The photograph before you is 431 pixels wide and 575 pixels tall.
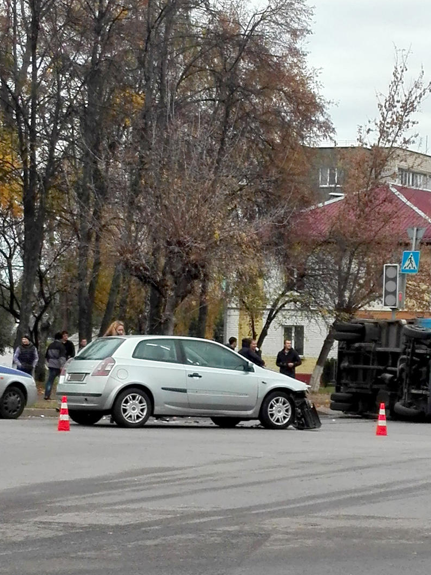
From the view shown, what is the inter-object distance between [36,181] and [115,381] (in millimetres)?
13554

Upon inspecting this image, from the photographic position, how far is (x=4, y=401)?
77.5 feet

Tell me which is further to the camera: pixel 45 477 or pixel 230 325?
pixel 230 325

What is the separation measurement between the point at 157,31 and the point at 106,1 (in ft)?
5.45

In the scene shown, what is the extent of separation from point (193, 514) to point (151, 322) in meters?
23.1

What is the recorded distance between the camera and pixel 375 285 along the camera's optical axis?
135 ft

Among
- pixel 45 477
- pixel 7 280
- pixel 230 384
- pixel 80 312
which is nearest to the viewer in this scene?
pixel 45 477

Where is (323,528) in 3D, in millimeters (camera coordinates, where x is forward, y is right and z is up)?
(10114, 879, -1969)

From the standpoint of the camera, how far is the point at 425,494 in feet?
40.9

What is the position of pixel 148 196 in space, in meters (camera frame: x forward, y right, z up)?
(31.88, -1.71, 2.31)

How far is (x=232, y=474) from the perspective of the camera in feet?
45.6

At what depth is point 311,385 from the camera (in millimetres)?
45968

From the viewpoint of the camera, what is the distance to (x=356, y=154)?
140ft

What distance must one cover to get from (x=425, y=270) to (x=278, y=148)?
7214 millimetres

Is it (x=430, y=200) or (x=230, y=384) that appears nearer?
(x=230, y=384)

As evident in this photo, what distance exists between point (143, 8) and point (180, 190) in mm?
6622

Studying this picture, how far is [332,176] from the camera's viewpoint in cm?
5682

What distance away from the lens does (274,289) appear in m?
46.3

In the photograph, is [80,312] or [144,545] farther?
[80,312]

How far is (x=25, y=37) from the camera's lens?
31829 mm

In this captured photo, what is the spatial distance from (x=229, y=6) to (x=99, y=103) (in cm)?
541

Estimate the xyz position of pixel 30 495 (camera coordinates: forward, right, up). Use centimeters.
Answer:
(1180, -176, -196)

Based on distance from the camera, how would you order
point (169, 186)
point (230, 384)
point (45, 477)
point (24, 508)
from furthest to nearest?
1. point (169, 186)
2. point (230, 384)
3. point (45, 477)
4. point (24, 508)
